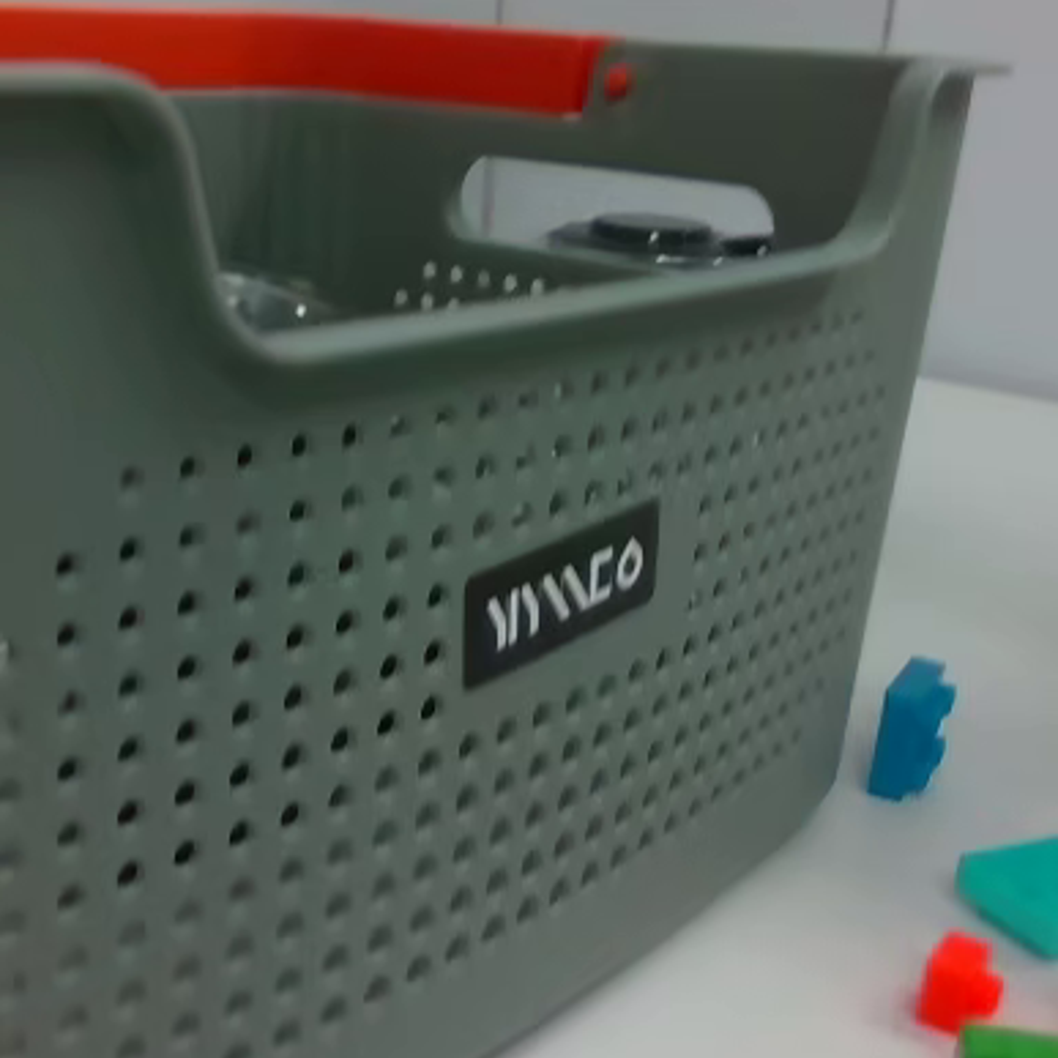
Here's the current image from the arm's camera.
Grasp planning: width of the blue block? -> 1.9 centimetres
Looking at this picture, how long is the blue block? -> 4.0 centimetres
